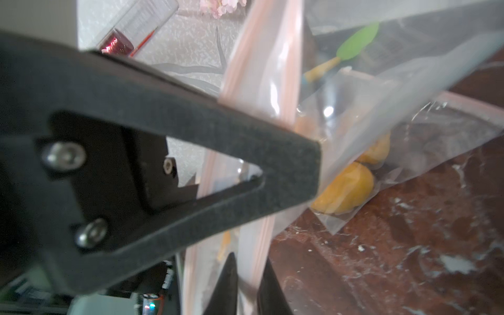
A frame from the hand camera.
Work out how far the wrinkled yellow potato at (345, 194) is from the camera's viewpoint. -> 219 mm.
Next: overall length of the wrinkled yellow potato at (345, 194). -> 74 mm.
